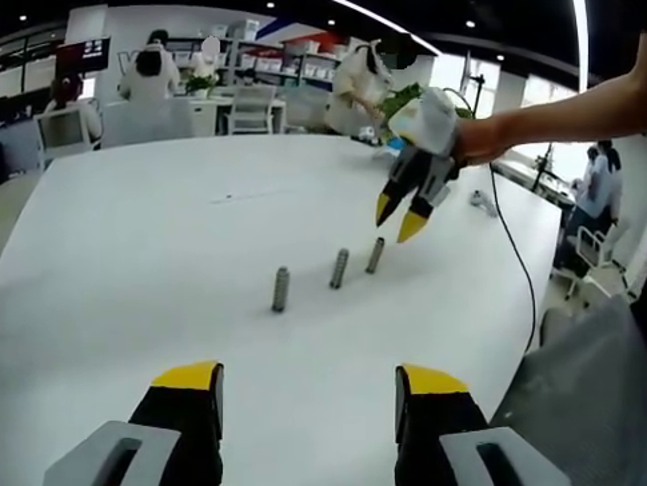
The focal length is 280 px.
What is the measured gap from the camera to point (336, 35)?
16.565ft

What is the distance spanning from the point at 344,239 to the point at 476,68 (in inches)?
244.08

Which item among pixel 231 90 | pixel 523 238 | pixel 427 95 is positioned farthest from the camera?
pixel 231 90

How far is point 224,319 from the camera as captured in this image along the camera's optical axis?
0.30 m

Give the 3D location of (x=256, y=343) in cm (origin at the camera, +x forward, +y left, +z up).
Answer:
(27.8, 6.9, -10.6)

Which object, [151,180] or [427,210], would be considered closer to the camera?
[427,210]

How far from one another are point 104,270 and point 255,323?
0.767 ft

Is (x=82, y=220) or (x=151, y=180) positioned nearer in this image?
(x=82, y=220)

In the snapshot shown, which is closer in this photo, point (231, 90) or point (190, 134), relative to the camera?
point (190, 134)

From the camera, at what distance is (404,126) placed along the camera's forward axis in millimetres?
303

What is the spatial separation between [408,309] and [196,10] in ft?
19.38

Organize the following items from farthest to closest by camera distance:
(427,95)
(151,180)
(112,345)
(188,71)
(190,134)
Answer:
(188,71) > (190,134) > (151,180) > (427,95) > (112,345)

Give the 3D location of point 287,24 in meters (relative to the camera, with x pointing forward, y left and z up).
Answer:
(4.503, 0.702, 4.481)

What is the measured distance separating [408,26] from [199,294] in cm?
631.5

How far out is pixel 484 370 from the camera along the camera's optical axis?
28.4cm

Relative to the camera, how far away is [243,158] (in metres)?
0.83

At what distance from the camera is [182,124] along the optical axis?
107.6 centimetres

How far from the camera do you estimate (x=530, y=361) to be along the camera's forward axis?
29.1 cm

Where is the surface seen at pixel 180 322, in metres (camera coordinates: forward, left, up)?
(0.276, 0.157, -0.089)

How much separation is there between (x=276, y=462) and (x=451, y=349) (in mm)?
244

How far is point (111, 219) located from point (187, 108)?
35.95 inches

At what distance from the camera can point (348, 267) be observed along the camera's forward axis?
1.399ft

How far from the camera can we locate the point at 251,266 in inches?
15.21
